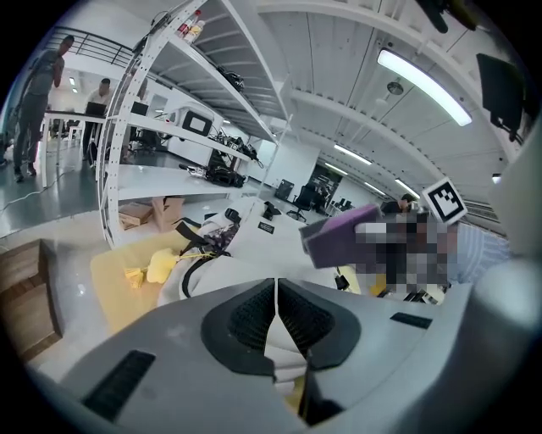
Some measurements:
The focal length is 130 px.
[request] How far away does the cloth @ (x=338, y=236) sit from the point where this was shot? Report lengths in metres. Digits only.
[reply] 0.22
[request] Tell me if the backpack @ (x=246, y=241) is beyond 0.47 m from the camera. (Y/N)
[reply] N.
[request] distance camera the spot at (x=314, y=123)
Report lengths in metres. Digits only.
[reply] 3.32
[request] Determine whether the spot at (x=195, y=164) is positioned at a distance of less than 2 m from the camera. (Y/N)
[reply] N.
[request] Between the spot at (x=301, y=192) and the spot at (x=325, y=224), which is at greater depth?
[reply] spot at (x=301, y=192)
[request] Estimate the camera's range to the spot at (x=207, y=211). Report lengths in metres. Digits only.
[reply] 1.65
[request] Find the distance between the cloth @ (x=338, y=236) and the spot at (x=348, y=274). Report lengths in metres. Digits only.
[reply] 0.38
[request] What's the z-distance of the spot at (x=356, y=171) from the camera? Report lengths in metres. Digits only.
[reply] 4.54
